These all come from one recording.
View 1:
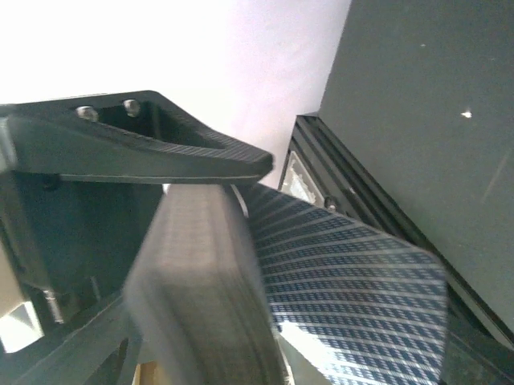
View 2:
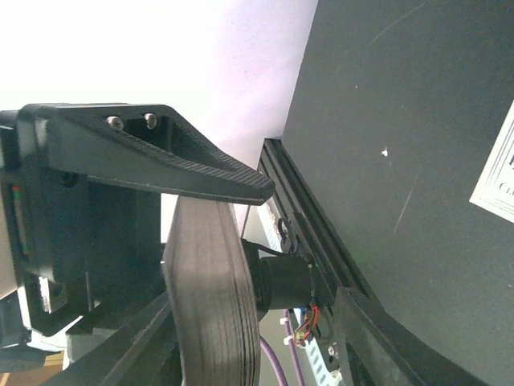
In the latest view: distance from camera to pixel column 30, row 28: 0.44 m
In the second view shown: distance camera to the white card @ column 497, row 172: 0.17 m
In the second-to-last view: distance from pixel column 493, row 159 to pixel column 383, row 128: 0.14 m
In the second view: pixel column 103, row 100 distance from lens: 0.52 m
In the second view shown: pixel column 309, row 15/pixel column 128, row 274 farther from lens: Pixel column 309, row 15
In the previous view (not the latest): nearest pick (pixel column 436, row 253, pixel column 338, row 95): Pixel column 436, row 253
